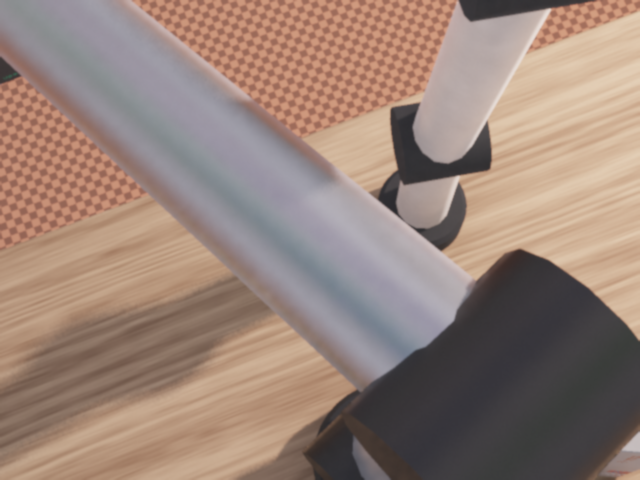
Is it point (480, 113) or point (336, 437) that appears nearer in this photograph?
point (480, 113)

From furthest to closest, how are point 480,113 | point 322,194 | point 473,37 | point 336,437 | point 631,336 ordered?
point 336,437 > point 480,113 > point 473,37 > point 322,194 > point 631,336

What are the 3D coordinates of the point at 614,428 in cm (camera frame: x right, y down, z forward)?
(12.0, 7.7, 50.1)

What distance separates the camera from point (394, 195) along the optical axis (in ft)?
3.371

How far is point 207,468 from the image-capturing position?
100.0 centimetres

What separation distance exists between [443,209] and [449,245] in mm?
72

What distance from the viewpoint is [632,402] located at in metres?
0.501

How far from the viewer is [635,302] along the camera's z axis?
1.038m

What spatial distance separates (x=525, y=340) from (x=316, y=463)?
403mm

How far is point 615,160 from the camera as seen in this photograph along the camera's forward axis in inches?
42.24

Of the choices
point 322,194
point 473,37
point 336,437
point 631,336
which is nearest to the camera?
point 631,336

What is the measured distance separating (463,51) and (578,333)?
0.660ft

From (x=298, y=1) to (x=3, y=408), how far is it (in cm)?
129.2

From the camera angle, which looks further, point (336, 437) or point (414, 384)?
point (336, 437)

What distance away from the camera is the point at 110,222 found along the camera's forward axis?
1057mm

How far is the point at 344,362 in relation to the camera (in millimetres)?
544

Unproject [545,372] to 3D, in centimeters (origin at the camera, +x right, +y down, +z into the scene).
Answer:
(9.0, 5.3, 48.8)

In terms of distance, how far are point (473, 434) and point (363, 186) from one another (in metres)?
0.598

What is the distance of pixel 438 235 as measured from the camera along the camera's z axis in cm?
101.8

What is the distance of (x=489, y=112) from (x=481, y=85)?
0.084 m

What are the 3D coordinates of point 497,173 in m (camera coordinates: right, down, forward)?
(0.155, -0.058, 1.070)

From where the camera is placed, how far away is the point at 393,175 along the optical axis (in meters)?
1.034

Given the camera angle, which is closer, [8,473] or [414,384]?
[414,384]
